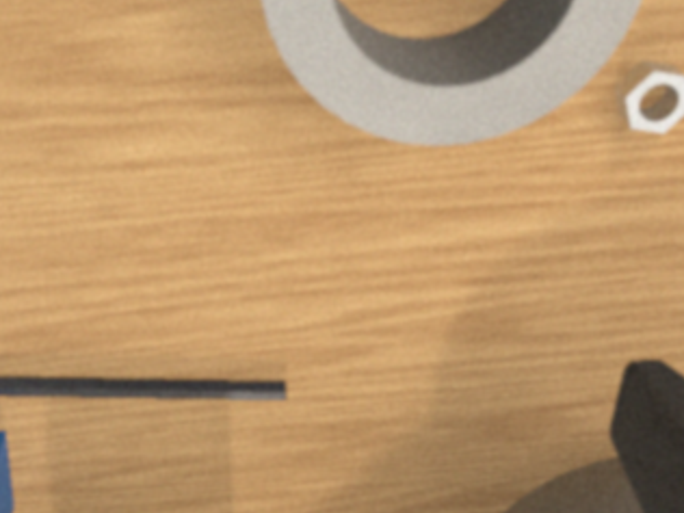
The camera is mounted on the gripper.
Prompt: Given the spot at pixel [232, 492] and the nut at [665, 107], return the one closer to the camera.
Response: The nut at [665, 107]

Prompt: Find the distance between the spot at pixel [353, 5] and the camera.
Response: Approximately 12.4 centimetres

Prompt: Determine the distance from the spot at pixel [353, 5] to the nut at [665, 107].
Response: Approximately 5.3 centimetres

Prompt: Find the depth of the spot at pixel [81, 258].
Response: Approximately 14.4 centimetres

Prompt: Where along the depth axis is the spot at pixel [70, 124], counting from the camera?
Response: Approximately 13.0 centimetres

